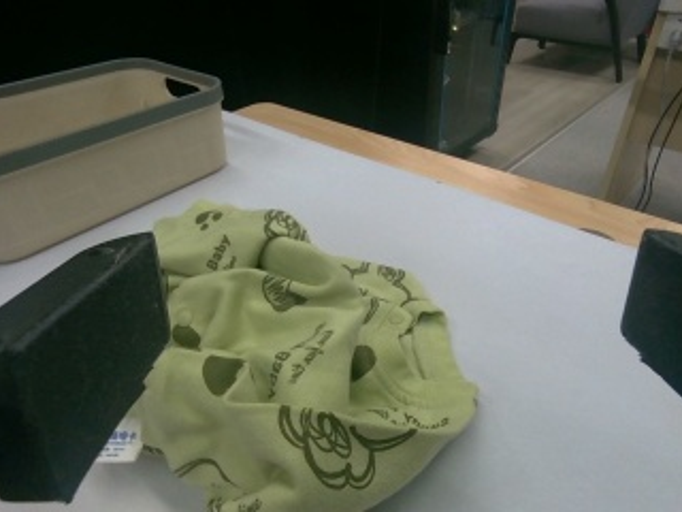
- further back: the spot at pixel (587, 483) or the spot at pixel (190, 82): spot at pixel (190, 82)
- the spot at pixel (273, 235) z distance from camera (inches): 10
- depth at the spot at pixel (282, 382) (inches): 8
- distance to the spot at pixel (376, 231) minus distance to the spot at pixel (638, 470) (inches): 7
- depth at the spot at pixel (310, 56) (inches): 52
